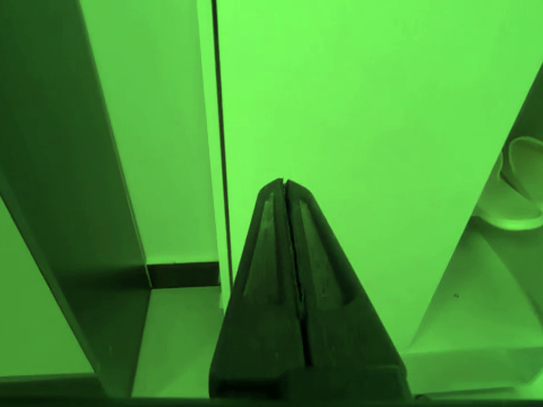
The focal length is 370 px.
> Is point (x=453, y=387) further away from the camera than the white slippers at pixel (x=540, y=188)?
Yes
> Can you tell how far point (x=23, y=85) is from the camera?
13.6 inches
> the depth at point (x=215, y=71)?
10.7 inches
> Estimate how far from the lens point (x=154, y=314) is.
29.6 inches
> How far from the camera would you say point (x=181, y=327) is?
29.1 inches
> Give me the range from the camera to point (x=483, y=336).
23.2 inches
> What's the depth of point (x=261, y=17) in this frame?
10.0 inches
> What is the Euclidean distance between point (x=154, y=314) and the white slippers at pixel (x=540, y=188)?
27.4 inches
